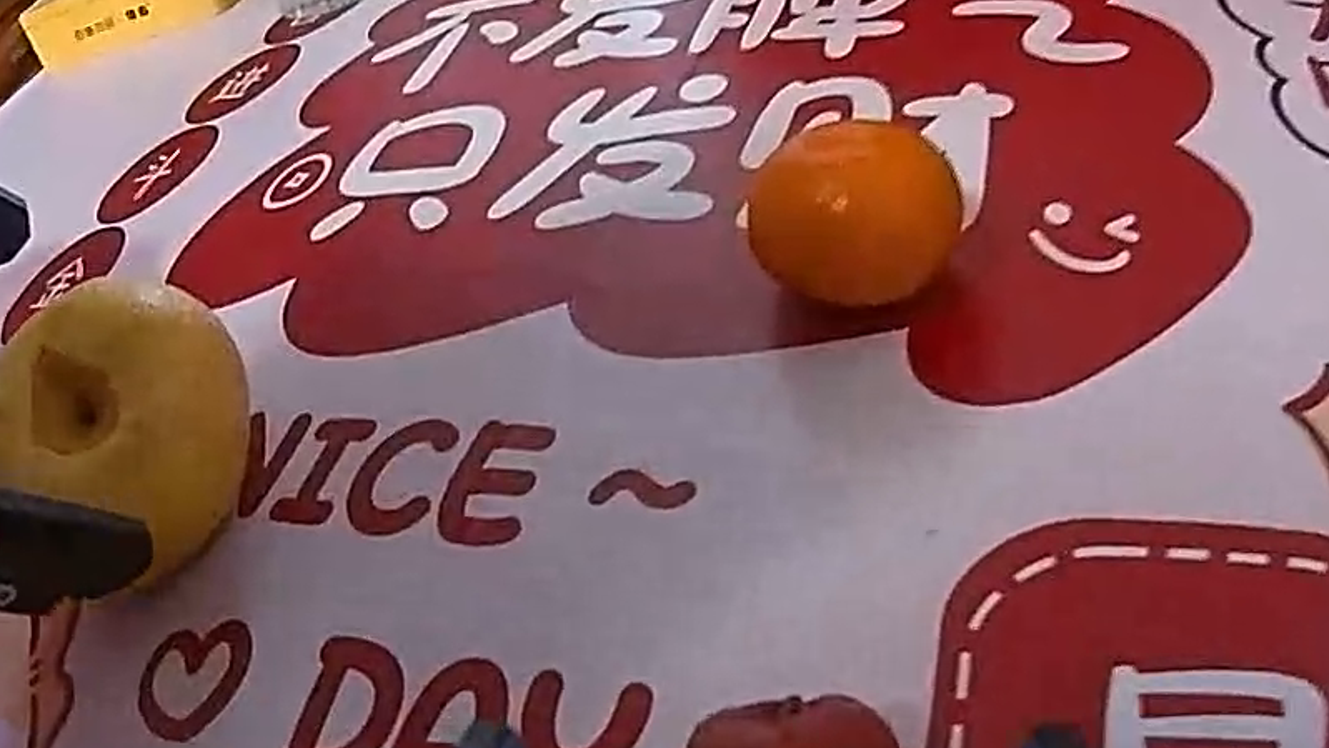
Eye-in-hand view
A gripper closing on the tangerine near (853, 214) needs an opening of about 0.045m.
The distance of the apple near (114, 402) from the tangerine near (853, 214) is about 0.156m.
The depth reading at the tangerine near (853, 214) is 0.199m.
